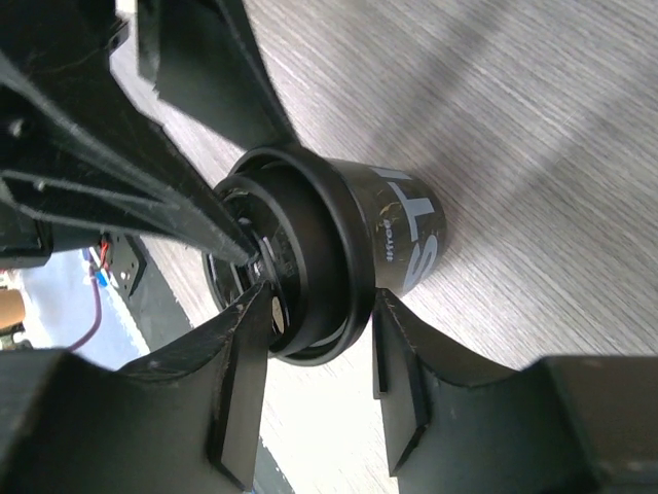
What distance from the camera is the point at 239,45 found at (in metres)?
0.136

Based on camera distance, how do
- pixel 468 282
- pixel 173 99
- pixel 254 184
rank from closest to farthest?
pixel 254 184, pixel 173 99, pixel 468 282

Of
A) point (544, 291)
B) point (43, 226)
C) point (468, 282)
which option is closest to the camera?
point (544, 291)

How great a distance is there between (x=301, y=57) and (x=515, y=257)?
178mm

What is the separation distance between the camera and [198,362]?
75 millimetres

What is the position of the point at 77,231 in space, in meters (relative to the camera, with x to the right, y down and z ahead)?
(-0.284, -0.017, 0.448)

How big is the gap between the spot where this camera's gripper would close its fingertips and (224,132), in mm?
82

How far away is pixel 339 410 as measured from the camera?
290 millimetres

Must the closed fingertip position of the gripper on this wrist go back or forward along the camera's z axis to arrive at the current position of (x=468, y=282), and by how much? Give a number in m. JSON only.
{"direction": "forward", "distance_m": 0.062}

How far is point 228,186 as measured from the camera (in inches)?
5.93

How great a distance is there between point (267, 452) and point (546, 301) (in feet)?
0.922

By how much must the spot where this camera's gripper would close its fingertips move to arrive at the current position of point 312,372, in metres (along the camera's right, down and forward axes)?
(-0.011, 0.076, 0.152)

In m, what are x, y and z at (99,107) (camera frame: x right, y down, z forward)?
(-0.055, -0.033, 0.094)

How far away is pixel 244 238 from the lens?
143 mm

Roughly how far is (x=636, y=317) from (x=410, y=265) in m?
0.096

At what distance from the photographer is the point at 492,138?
191 millimetres

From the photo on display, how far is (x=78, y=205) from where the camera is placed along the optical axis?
13.7cm

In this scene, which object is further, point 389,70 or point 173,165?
point 389,70

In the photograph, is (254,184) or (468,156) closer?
(254,184)

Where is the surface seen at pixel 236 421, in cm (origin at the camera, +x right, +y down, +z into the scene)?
(-2.1, 4.0, 9.1)

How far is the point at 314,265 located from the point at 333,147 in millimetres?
142

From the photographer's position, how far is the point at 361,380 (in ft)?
0.891

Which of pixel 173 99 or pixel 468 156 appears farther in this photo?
pixel 468 156

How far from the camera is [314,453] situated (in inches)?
12.45

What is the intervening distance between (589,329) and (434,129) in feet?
0.394

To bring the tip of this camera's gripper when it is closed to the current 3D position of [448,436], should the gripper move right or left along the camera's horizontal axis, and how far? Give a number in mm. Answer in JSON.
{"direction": "right", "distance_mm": 20}

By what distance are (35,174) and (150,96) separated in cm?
30.8
